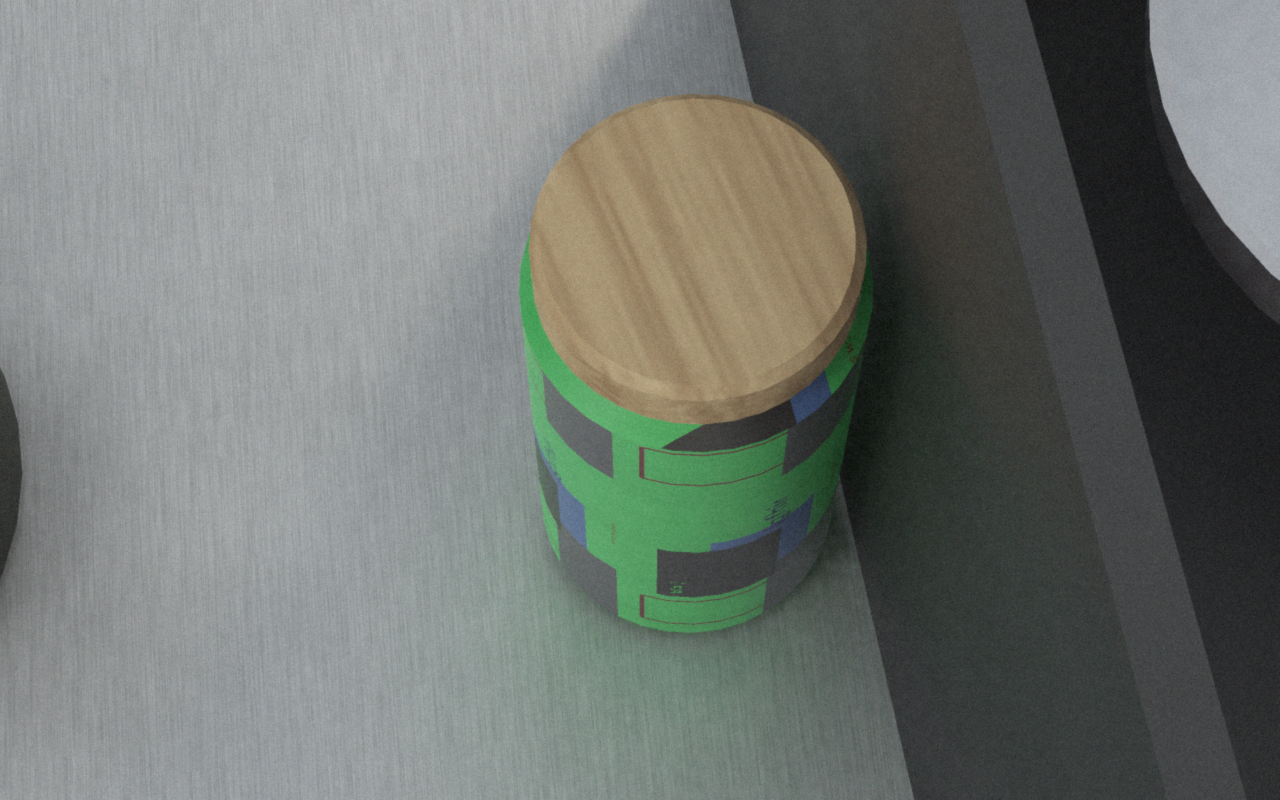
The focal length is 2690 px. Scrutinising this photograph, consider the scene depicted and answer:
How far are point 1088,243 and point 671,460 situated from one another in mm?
123

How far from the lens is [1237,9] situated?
55.4 centimetres

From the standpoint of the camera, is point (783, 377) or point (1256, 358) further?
point (1256, 358)

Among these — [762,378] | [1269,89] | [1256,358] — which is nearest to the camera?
[762,378]

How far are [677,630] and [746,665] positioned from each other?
0.057 feet

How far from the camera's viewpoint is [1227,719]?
1.862 ft

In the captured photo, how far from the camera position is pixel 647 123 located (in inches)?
18.51

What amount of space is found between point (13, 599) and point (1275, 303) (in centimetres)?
27.3

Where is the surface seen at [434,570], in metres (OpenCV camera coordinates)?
(-0.044, 0.037, 0.583)

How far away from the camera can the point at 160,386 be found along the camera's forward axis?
0.599 metres

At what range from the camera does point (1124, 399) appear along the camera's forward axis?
361mm

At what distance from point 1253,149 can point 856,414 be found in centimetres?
9.9

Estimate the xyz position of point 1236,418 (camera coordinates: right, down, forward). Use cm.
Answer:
(13.1, 0.4, 59.2)

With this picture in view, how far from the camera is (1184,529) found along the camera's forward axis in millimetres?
583

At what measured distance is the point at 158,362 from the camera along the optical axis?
1.971ft

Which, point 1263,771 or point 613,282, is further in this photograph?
point 1263,771

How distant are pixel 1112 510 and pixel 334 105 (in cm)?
31.2

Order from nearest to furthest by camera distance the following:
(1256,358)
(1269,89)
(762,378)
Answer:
(762,378) → (1269,89) → (1256,358)

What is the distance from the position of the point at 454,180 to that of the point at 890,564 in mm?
147

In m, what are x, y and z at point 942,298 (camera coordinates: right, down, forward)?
(0.049, -0.016, 0.433)

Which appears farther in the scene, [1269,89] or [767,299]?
[1269,89]

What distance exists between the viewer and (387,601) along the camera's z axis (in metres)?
0.580

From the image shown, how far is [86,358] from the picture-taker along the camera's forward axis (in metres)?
0.601
